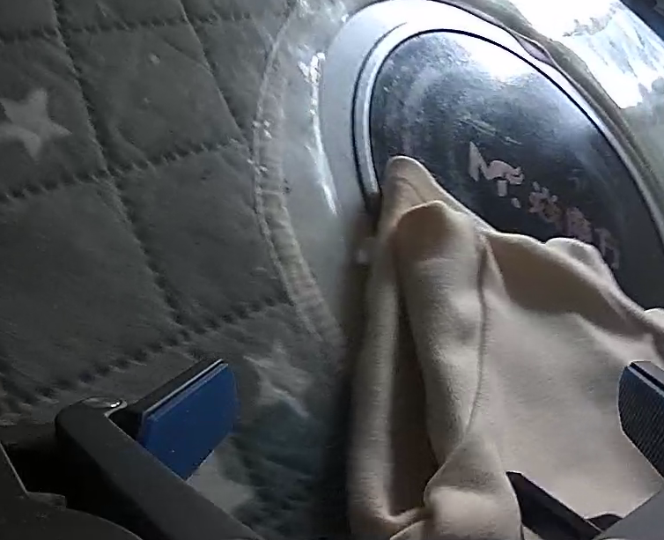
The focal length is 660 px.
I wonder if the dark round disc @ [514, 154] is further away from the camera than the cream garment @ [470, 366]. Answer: yes
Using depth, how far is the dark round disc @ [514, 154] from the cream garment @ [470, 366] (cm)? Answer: 15.7cm
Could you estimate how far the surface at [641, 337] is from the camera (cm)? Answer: 28.0cm
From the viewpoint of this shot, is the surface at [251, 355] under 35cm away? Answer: yes
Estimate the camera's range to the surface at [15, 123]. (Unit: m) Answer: 0.176m
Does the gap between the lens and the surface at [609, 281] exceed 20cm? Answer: yes
